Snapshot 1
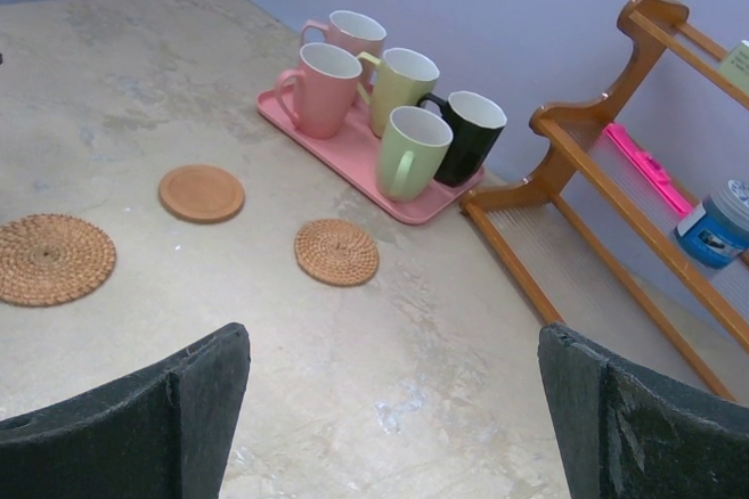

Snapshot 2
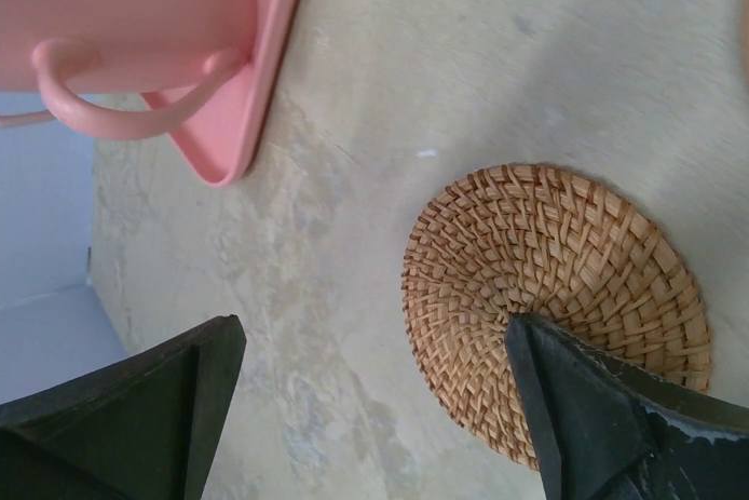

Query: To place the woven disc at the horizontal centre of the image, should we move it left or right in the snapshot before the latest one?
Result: Right.
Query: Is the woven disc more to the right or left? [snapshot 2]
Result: Right.
